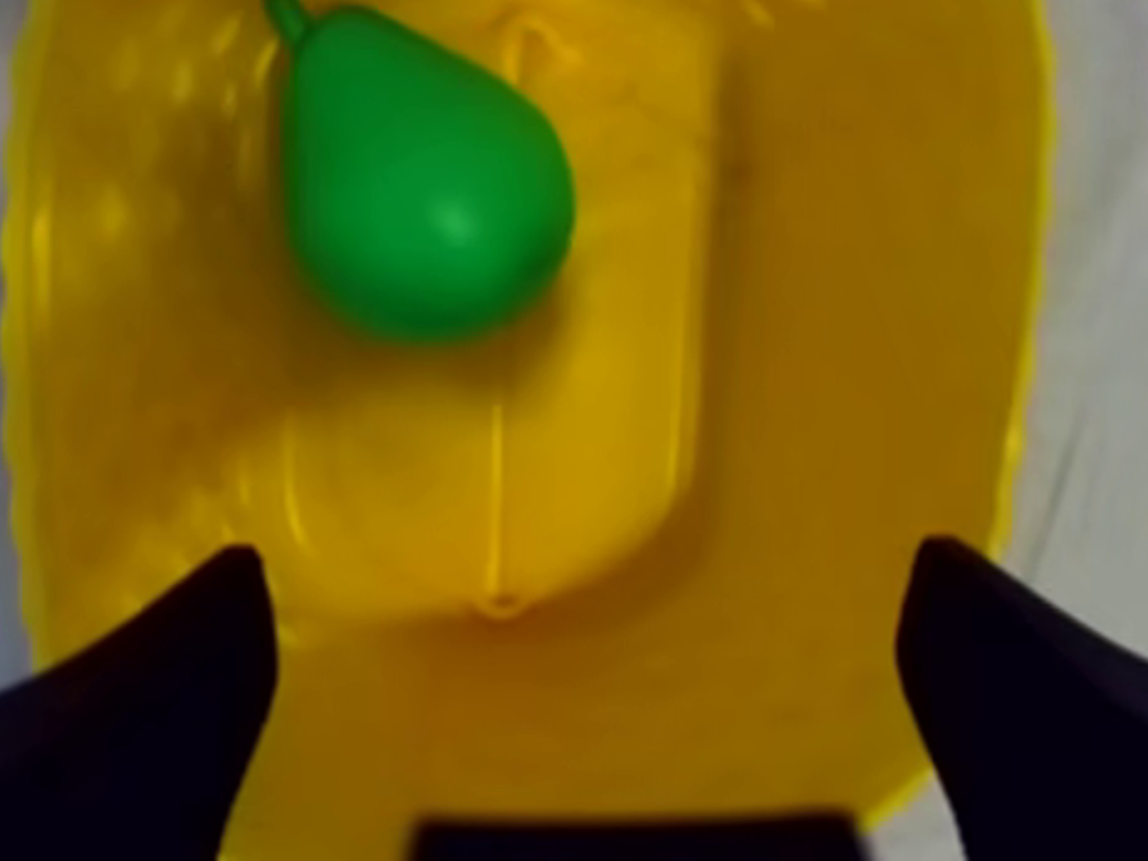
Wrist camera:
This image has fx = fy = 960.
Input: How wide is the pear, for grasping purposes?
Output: 6 centimeters.
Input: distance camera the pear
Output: 19 centimeters.
